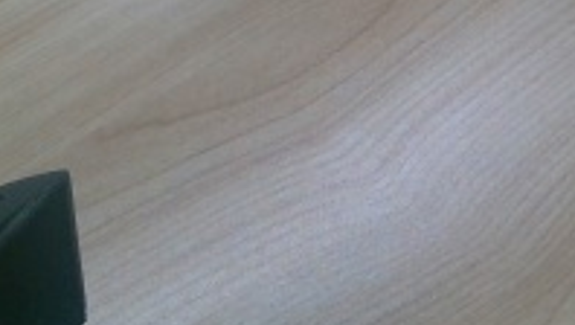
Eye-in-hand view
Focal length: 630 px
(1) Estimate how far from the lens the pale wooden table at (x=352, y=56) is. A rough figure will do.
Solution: 17 centimeters
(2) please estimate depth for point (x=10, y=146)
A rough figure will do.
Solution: 16 centimeters
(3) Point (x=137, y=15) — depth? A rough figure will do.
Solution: 17 centimeters
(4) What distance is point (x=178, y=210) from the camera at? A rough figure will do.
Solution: 15 centimeters
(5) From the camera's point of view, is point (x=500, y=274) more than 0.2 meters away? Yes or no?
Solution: no
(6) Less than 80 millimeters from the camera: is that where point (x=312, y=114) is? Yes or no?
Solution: no
